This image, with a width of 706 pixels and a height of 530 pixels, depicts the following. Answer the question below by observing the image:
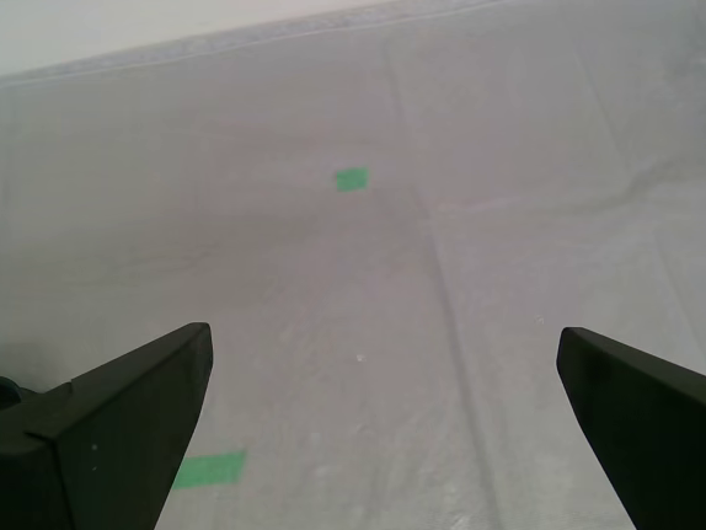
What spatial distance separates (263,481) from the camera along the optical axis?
32.2 centimetres

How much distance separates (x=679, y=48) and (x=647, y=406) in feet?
1.66

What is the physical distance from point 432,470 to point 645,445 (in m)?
0.27

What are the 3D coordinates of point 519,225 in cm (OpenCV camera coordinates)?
(13.5, -3.2, 39.0)

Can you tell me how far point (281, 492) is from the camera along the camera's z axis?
0.32 metres

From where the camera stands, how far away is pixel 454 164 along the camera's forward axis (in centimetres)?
41.0

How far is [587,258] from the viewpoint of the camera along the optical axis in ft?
1.25

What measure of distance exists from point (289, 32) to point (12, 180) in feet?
0.97

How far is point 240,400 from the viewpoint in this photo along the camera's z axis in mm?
343

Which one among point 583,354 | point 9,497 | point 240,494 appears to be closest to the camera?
point 9,497

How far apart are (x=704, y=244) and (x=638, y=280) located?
0.07 m

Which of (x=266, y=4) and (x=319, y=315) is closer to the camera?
(x=319, y=315)

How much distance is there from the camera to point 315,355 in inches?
13.91

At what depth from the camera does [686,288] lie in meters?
0.37

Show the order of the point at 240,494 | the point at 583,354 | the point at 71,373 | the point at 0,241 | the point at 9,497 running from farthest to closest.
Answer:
the point at 0,241 > the point at 71,373 > the point at 240,494 > the point at 583,354 > the point at 9,497

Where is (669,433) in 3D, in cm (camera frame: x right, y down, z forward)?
(5.0, 2.7, 7.6)

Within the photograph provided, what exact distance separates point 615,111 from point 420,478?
1.164 ft

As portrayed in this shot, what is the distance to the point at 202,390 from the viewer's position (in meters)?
0.10

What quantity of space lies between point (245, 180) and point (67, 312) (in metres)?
0.18

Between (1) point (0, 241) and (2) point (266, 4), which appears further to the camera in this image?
(2) point (266, 4)

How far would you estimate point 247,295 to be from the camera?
0.37m

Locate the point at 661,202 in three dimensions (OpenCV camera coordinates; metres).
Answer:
(0.254, -0.052, 0.394)
